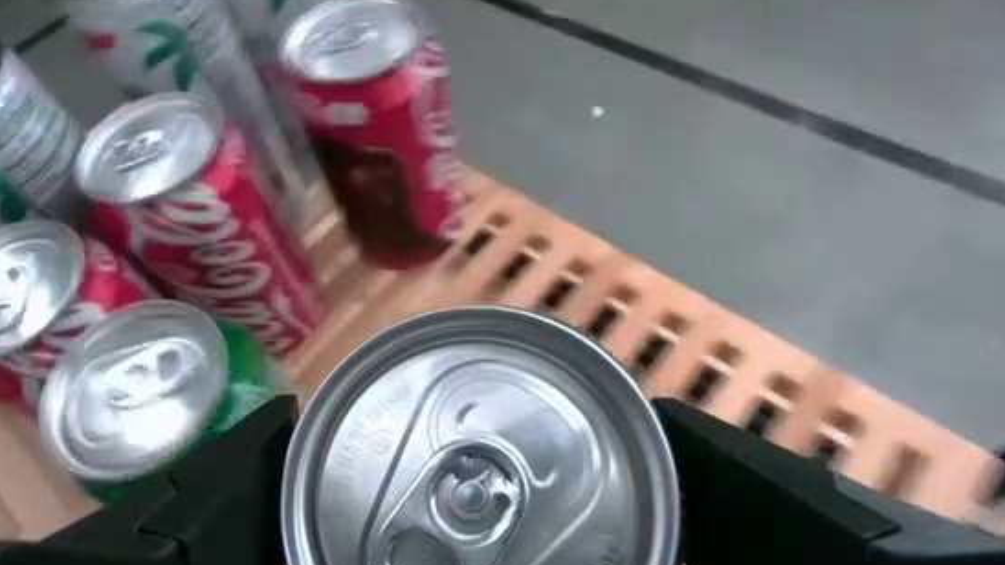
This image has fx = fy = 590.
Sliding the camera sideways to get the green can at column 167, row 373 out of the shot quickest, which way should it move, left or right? Right
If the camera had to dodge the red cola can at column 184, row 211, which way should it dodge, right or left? Right
